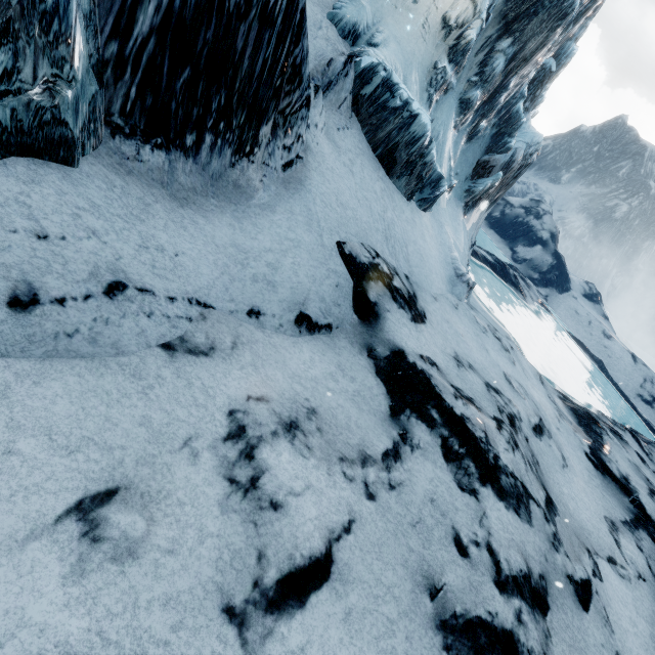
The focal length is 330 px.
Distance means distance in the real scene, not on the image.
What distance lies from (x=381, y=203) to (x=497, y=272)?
18.5 metres

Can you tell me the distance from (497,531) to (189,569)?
383 centimetres

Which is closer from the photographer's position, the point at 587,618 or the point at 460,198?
the point at 587,618

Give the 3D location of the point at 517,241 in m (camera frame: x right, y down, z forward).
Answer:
(21.97, -10.01, 37.91)

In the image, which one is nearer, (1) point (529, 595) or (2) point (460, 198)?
(1) point (529, 595)

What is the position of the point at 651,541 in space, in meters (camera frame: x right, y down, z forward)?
(7.67, 5.08, 7.76)

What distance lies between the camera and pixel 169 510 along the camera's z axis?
7.66ft

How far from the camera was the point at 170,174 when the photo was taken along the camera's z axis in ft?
12.4

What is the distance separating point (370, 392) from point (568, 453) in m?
7.45

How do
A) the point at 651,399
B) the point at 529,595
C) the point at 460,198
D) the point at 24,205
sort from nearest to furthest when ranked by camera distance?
the point at 24,205
the point at 529,595
the point at 460,198
the point at 651,399

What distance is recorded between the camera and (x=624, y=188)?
2766 inches

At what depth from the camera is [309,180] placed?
18.3ft

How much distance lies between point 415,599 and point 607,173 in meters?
100

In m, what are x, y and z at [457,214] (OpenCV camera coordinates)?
(5.32, -4.61, 13.34)

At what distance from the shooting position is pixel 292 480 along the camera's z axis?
9.77 feet

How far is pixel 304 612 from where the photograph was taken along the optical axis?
2467 mm

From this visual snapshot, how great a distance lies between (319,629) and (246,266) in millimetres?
3680

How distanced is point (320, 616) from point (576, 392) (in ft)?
66.0

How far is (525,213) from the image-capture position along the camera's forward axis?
38844mm

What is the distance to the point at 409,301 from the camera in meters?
6.75

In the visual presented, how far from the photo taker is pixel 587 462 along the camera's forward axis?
29.7 ft

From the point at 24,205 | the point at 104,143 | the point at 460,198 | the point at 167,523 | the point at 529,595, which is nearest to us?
the point at 167,523

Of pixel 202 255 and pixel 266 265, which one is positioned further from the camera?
pixel 266 265
